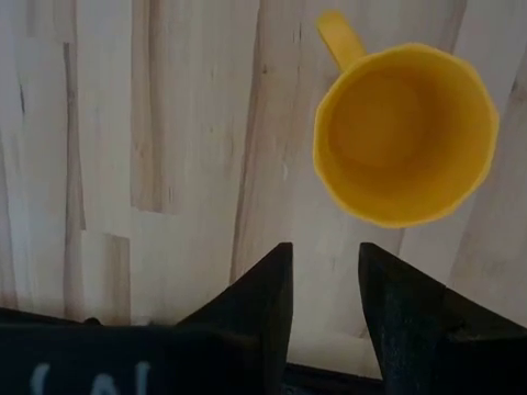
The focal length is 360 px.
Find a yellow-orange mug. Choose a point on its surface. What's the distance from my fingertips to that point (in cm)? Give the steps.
Where the fingertips would meet: pixel (331, 263), depth ≈ 11.0 cm
Yellow-orange mug: pixel (407, 116), depth ≈ 25.6 cm
Ahead = object depth − fingertip depth = 25.6 − 11.0 = 14.6 cm
Right of the fingertips ≈ 6.8 cm
Down from the fingertips ≈ -8.0 cm
Total distance = √(ahead² + right² + down²) = √(14.6² + 6.8² + (-8.0)²) = 18.0 cm
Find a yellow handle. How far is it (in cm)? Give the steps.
Position in the image: (338, 36)
Edge pixels: (327, 45), (353, 30)
Span in the image = √((353 − 327)² + (45 − 30)²) = 30 px
Physical span ≈ 1.4 cm
Distance from the camera = focal length × physical span ÷ span in the image = 360 × 1.4 ÷ 30 = 16.8 cm
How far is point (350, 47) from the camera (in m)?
0.175
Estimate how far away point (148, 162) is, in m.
0.290
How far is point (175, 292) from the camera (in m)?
0.326
